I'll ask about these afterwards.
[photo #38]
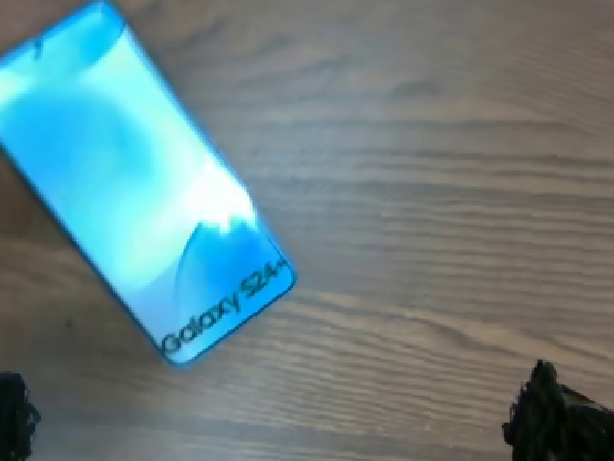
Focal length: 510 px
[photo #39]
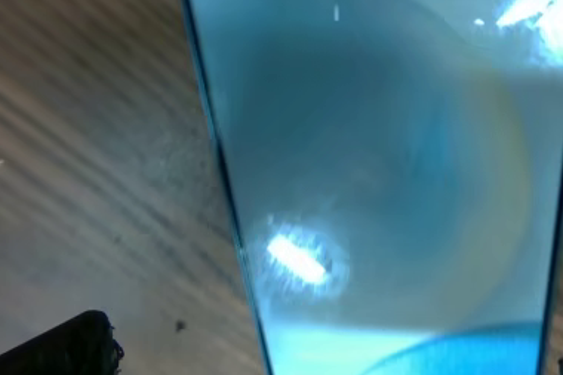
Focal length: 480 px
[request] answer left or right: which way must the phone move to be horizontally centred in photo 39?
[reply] left
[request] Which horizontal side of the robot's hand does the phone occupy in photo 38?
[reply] left
